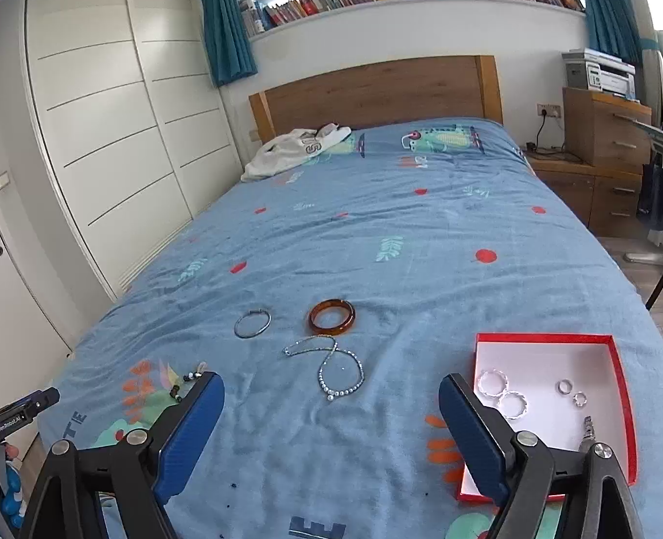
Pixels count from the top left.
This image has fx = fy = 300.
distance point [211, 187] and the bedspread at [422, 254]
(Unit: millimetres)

Around 1645 millimetres.

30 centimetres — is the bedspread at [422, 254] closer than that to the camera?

Nope

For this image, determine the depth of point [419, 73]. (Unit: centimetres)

Close to 142.2 centimetres.

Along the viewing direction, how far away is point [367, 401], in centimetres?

Somewhere near 33.7 centimetres.

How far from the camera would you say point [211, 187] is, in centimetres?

Its depth is about 181.0 centimetres.

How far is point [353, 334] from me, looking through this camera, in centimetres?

Somewhere near 44.4 centimetres.

